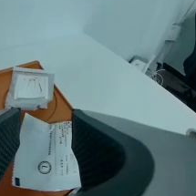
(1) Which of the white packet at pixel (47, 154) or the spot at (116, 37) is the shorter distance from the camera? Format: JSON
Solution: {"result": "white packet at pixel (47, 154)"}
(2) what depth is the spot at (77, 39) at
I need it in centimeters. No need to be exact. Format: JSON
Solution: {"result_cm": 49}
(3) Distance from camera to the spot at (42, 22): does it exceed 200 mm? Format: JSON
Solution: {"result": true}
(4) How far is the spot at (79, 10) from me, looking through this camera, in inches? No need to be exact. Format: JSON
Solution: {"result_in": 18}
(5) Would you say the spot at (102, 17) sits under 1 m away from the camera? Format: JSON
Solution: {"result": true}
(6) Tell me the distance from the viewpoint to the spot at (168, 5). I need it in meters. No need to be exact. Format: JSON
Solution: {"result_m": 1.08}
